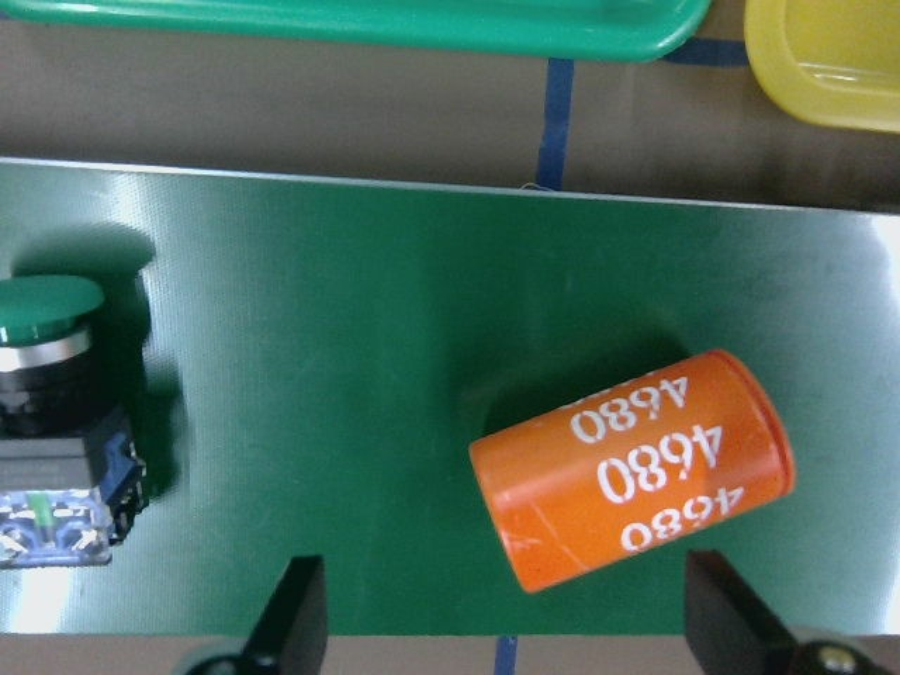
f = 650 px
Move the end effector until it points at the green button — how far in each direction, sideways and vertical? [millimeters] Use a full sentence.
The end effector points straight at the green button after shifting 118 mm left and 64 mm up.
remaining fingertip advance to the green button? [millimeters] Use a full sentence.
In the gripper's forward direction, the gap from the tips to the green button measures 16 mm.
